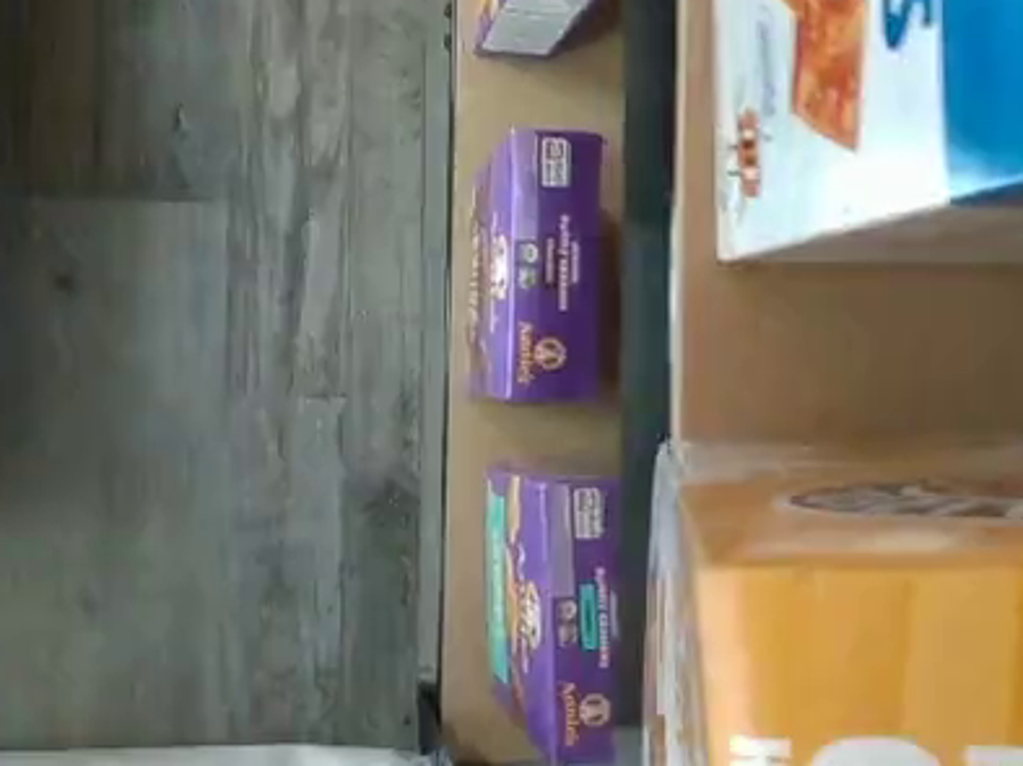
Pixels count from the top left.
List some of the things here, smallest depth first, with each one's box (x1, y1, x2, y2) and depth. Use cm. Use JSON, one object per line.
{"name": "purple snack box", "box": [486, 467, 618, 763], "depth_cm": 78.5}
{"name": "purple snack box", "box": [467, 127, 605, 402], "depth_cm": 78.8}

